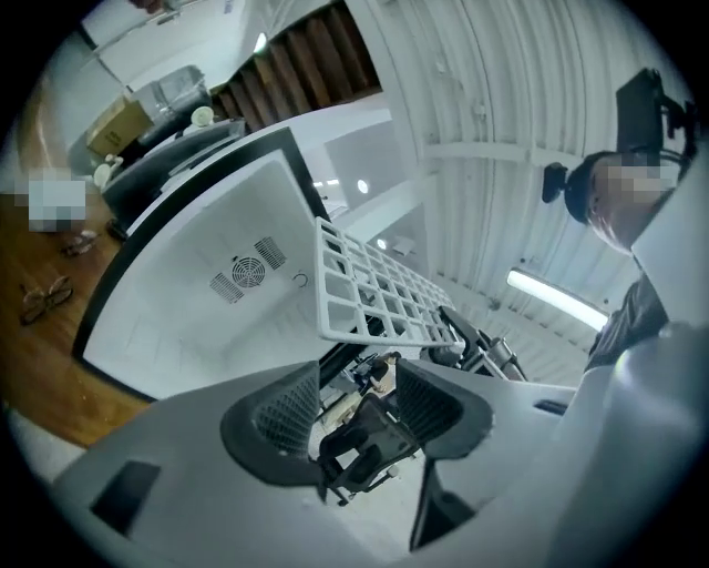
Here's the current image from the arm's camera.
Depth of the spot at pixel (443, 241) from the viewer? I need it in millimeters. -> ~2147 mm
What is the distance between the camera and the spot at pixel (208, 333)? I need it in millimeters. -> ~370 mm
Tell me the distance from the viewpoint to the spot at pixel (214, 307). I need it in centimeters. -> ~36.1 cm
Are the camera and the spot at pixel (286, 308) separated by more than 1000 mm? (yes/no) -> no
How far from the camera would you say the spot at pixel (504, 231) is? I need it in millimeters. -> ~1352 mm
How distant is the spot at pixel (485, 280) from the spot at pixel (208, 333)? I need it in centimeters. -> ~267.1 cm
